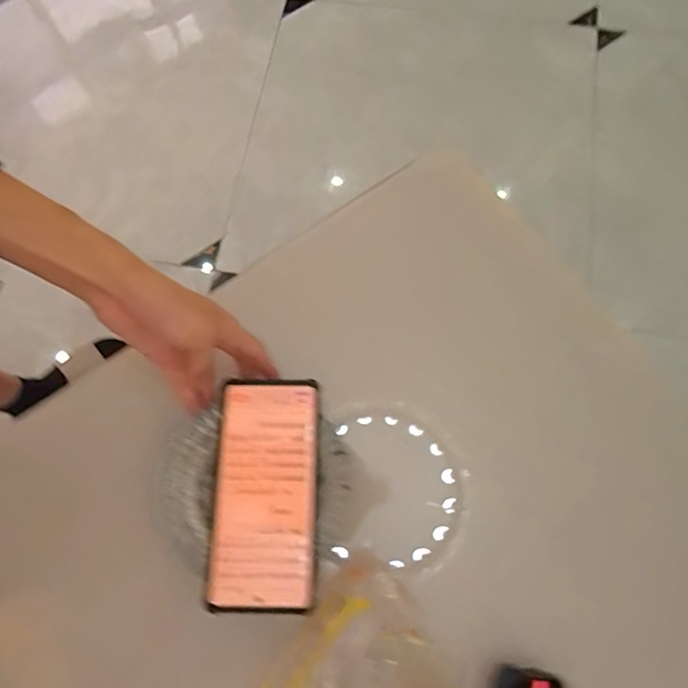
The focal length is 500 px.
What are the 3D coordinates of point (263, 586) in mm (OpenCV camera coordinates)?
(-57, 172, 352)

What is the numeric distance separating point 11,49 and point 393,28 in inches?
38.74

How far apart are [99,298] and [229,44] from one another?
111.3 centimetres

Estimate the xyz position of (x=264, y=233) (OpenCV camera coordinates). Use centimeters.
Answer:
(-16.6, -23.1, 104.0)

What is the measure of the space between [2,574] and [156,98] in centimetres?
111.5

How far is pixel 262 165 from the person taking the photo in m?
1.082

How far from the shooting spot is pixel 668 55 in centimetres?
109.0

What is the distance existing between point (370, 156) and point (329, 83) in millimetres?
210

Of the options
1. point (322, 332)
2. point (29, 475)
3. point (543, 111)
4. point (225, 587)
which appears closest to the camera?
point (225, 587)

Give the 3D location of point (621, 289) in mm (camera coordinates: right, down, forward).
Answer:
(596, -117, 1065)

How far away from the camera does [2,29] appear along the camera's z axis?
127.7cm

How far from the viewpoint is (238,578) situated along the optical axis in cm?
35.3

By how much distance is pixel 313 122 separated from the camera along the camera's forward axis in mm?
1131

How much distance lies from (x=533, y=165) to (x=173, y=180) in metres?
0.815

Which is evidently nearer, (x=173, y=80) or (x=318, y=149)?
(x=318, y=149)

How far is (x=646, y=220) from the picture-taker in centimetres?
101.3

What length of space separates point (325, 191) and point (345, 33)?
0.420 metres

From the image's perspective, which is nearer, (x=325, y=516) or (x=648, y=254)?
(x=325, y=516)

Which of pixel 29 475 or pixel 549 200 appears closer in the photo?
pixel 29 475

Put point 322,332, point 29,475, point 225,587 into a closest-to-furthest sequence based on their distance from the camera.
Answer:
point 225,587
point 29,475
point 322,332

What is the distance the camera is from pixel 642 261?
103.3cm

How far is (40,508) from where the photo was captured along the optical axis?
1.833 ft

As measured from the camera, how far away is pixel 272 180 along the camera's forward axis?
41.89 inches
